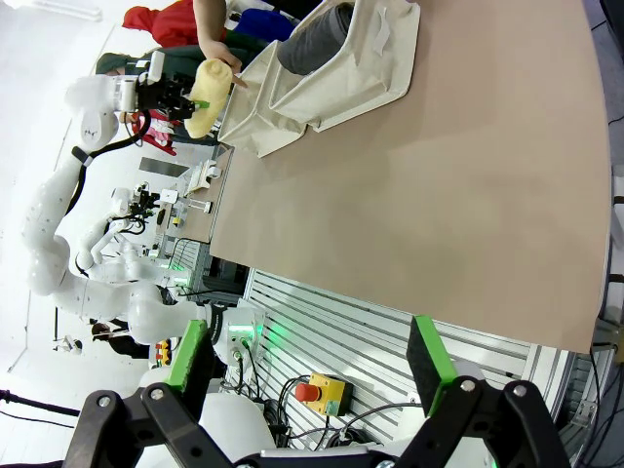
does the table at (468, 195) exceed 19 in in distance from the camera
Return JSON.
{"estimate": false}

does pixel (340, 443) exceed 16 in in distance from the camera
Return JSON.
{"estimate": true}

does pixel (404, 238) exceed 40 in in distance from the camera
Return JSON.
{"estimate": false}

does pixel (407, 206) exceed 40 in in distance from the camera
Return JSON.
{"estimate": false}

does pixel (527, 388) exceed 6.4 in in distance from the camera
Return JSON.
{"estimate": false}

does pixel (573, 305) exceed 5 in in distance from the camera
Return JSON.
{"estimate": true}

